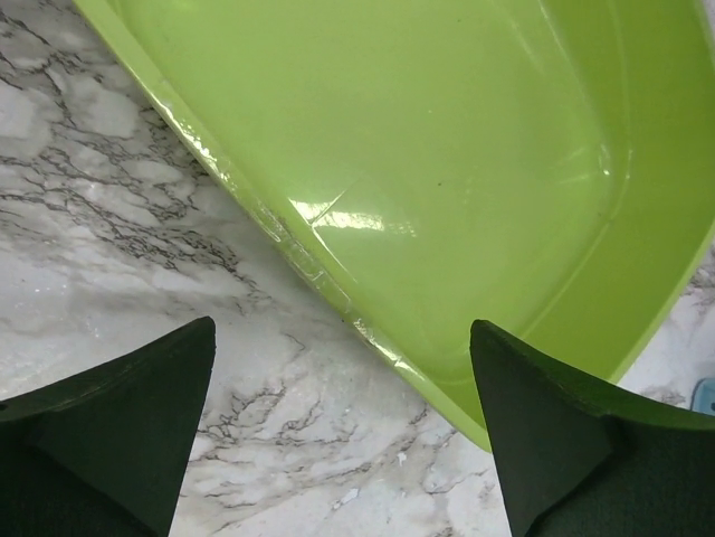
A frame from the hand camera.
**the point at (192, 497) vs the point at (583, 148), which is further away
Reply in plain English.**
The point at (583, 148), by depth.

**Depth comparison between the point at (478, 254) and the point at (75, 153): which is farther? Reply in plain English.**
The point at (478, 254) lies farther out.

**From the point at (611, 248), how far is the point at (533, 208) (cm)? Reply in plain English.**
approx 6.8 centimeters

**How far into the scene is the point at (621, 219), counting from the camera (cm)? Reply in plain English.**
The point at (621, 219) sits about 33.5 centimeters away.

**How far is it from the point at (75, 153) over to the point at (621, 219) (cm)? Reply in plain English.**
That's roughly 36.0 centimeters.

**From this vantage point, how far off is the point at (533, 208) (cm)? Reply in plain English.**
Depth: 32.2 centimeters.

**From the camera, how far is the point at (611, 248) (cm)? Reply in plain English.**
32.6 centimeters or so.

